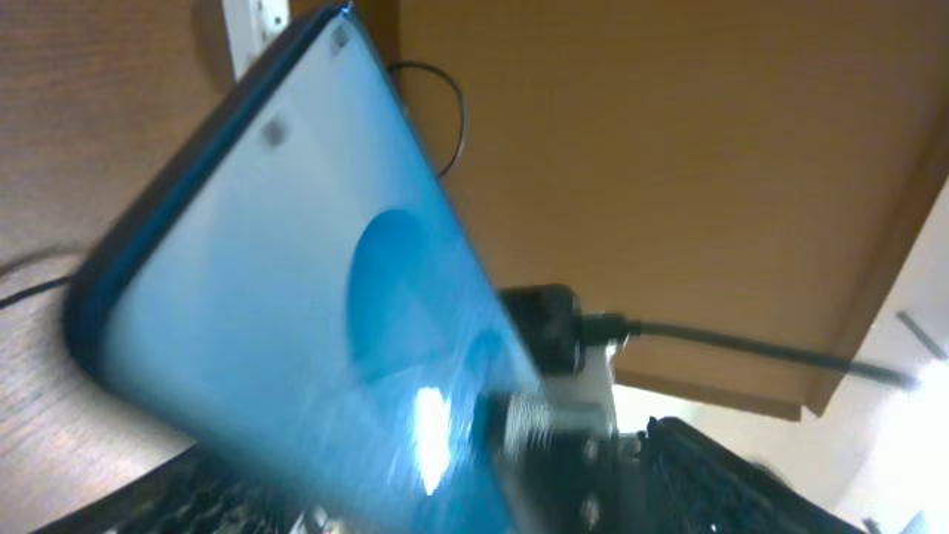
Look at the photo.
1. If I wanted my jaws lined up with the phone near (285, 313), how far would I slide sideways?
2.4 cm to the left
